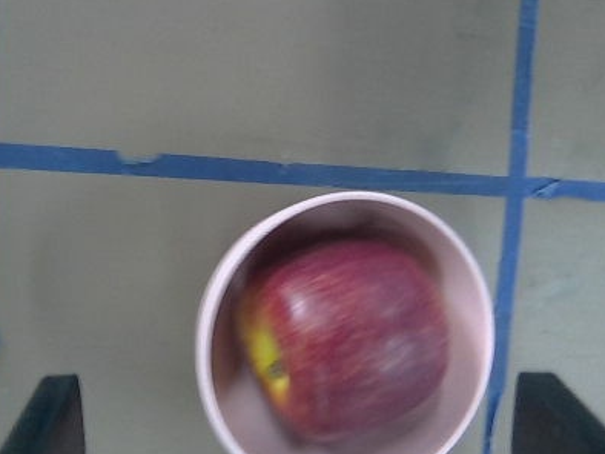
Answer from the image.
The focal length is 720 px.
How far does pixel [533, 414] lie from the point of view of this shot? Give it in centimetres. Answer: Estimated at 13.9 cm.
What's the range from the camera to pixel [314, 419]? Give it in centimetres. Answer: Pixel [314, 419] sits about 25.2 cm away.
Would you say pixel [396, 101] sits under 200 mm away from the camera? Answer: no
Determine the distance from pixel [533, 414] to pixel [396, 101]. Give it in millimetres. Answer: Somewhere around 211 mm.
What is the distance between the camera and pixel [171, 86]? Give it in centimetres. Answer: 29.2 cm, roughly.
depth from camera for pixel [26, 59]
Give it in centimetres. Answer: About 27.1 cm.
